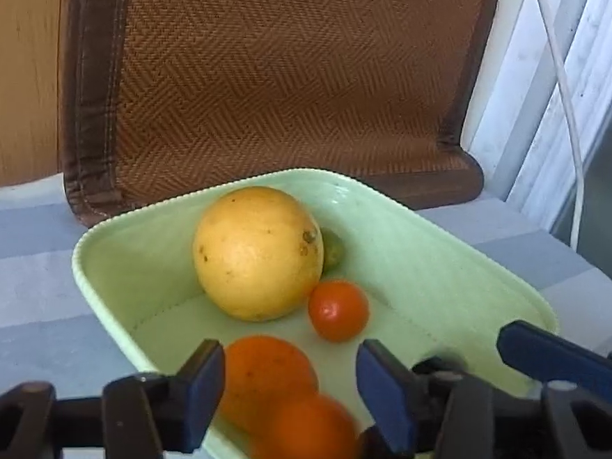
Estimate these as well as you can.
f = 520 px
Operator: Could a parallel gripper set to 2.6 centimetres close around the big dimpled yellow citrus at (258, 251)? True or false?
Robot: False.
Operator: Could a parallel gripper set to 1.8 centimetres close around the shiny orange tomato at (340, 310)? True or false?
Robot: False.
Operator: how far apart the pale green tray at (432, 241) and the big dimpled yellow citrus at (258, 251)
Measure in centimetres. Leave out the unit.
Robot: 10.3
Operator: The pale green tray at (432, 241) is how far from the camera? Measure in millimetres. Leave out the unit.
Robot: 274
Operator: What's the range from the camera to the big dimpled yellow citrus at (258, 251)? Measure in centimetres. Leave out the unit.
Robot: 22.3
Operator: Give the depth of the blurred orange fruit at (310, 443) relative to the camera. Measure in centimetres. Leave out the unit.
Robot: 16.3
